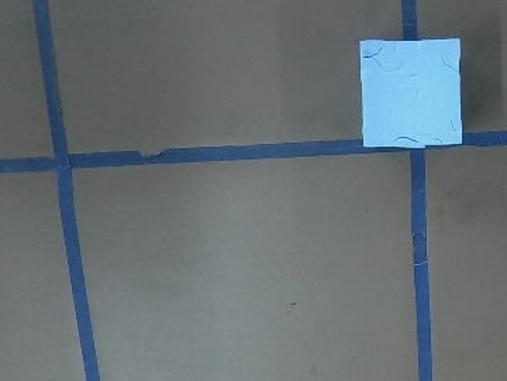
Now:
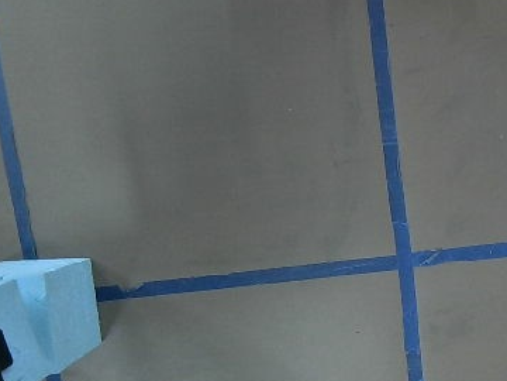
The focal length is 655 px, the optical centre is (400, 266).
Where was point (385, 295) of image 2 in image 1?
[396, 176]
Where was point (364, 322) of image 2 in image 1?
[374, 201]
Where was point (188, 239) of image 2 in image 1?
[209, 108]
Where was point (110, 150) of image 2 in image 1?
[139, 15]
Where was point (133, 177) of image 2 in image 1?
[159, 43]
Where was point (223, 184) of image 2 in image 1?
[246, 55]
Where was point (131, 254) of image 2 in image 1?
[154, 120]
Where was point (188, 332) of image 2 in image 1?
[204, 201]
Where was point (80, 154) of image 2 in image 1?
[110, 18]
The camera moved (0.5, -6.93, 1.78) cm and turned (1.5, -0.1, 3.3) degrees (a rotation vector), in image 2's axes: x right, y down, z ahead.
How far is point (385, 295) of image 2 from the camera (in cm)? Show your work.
Match in image 1: (396, 176)
Lens distortion: small
Corrected for the turn = (396, 176) rotated by (-1.5, 0.1, -3.3) degrees = (392, 194)
Shift in y = 194 - 295 = -101 px
Pixels from centre = 194 - 266 = -72 px
Depth = (focal length * move down - pixels from centre * move ahead) / shift = (655 * (-6.93) - (-72) * 1.78) / (-101) = (-4539.15 - (-128.16)) / (-101) = -4410.99 / (-101) = 43.7 cm
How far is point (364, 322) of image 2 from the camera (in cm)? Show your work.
Match in image 1: (374, 201)
Lens distortion: small
Corrected for the turn = (374, 201) rotated by (-1.5, 0.1, -3.3) degrees = (372, 220)
Shift in y = 220 - 322 = -102 px
Pixels from centre = 220 - 266 = -46 px
Depth = (focal length * move down - pixels from centre * move ahead) / shift = (655 * (-6.93) - (-46) * 1.78) / (-102) = (-4539.15 - (-81.88)) / (-102) = -4457.27 / (-102) = 43.7 cm
